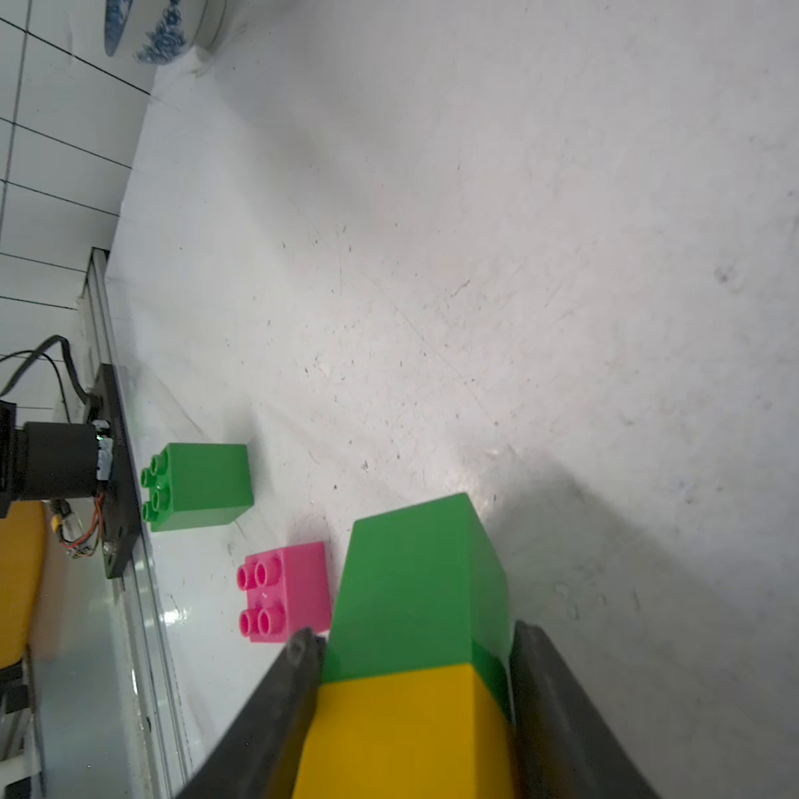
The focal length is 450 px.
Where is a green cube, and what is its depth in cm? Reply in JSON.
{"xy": [419, 582], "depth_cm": 9.3}
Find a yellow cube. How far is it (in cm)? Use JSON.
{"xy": [407, 732], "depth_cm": 7.2}
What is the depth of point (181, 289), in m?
0.33
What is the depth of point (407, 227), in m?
0.16
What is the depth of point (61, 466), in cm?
36.6
